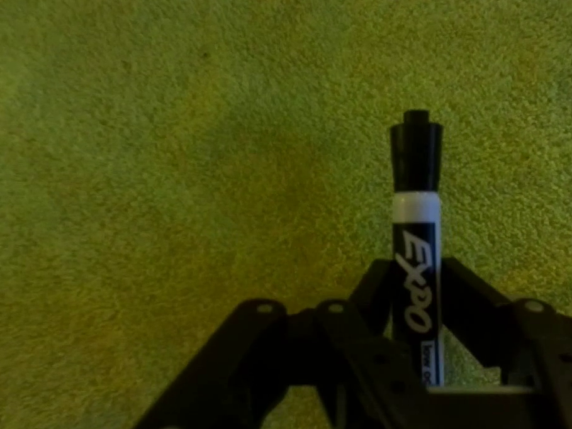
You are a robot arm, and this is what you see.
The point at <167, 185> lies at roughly 19.5 cm from the camera.
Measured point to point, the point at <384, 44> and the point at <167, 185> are 10.7 cm apart.
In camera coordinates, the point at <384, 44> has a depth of 19.0 cm.
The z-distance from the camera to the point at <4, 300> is 19.9 cm.
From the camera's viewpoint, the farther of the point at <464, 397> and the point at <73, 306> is the point at <73, 306>.
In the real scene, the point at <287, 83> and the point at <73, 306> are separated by 12.6 cm, point to point.
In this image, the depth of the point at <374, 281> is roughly 14.1 cm.
